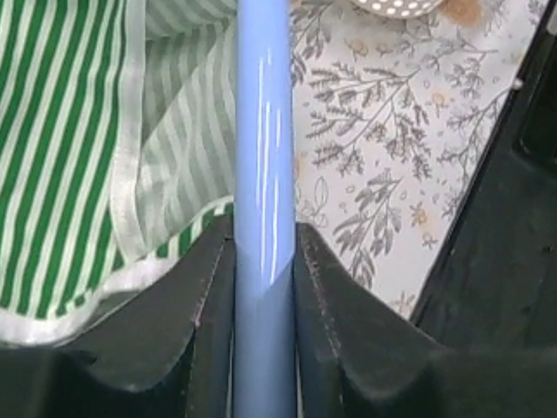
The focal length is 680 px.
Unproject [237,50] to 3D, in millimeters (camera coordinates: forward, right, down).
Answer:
(143, -9, -34)

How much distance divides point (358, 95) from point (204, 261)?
36.5 cm

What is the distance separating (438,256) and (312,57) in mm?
158

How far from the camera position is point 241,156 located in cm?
13.5

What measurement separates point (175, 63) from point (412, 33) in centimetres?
24.2

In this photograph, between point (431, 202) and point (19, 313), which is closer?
point (19, 313)

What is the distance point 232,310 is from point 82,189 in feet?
0.727

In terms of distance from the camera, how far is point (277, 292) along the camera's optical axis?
0.123 m

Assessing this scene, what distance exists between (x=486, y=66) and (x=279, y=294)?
1.431 ft

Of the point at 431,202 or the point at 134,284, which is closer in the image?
the point at 134,284

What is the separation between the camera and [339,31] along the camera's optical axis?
0.480 m

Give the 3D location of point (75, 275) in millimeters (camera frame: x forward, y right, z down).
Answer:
(317, -94, 31)

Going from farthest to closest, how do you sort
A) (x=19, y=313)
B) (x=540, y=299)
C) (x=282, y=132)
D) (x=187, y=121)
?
1. (x=540, y=299)
2. (x=187, y=121)
3. (x=19, y=313)
4. (x=282, y=132)

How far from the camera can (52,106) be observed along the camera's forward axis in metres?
0.318

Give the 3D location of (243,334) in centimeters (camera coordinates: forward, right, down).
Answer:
(12.0, -0.6, 2.2)

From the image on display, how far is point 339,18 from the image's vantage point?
48.5cm

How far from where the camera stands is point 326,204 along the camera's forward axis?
0.423 m

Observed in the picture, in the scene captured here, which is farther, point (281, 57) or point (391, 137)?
point (391, 137)

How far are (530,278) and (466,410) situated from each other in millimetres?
444

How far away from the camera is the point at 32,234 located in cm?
31.4

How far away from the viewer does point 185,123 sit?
0.321 meters

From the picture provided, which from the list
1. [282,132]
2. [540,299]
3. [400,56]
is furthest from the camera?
[400,56]

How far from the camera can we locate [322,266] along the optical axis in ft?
0.367
